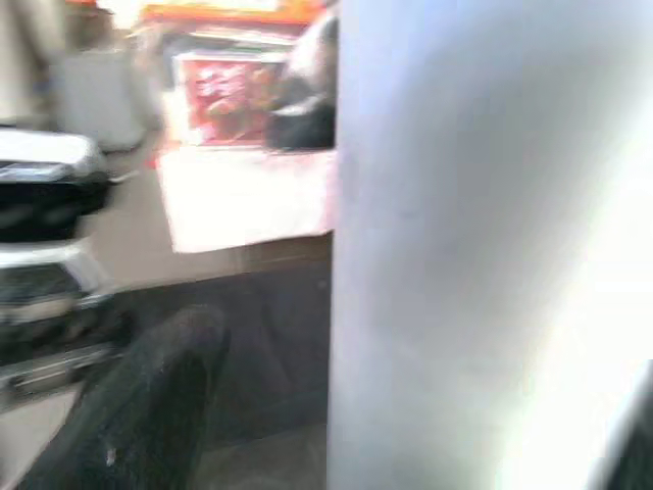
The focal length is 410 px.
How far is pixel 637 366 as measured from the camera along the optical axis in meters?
0.057

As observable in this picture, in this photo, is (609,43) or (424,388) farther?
(424,388)

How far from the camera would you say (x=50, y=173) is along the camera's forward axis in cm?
16.7

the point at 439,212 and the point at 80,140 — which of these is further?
the point at 80,140

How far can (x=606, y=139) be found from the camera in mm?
47

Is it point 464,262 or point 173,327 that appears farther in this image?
point 173,327

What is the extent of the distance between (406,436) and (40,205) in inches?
6.84

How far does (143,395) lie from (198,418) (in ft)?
0.044

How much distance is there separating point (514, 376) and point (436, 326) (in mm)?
13

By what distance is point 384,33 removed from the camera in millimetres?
50

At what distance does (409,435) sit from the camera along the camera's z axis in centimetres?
7.0

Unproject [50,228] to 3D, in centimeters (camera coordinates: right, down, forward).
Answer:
(-12.6, -0.6, 18.7)

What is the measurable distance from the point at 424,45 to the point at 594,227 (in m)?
0.031

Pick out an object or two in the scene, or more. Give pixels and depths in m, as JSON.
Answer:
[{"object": "white leg", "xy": [490, 246], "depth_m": 0.054}]

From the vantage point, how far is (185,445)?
2.70 inches

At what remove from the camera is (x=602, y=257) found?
53mm

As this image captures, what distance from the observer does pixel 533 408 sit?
62 mm

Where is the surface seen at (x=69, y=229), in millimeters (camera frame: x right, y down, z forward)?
(-121, -6, 194)
